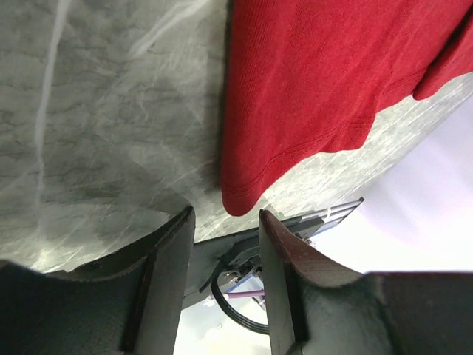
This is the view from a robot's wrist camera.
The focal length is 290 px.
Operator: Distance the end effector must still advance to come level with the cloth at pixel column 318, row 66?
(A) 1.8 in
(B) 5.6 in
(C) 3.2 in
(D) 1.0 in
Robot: D
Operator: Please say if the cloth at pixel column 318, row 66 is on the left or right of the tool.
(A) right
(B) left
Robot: A
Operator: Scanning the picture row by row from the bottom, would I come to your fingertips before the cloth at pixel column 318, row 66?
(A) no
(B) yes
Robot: B
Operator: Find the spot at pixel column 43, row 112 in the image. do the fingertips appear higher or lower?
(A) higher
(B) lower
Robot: B
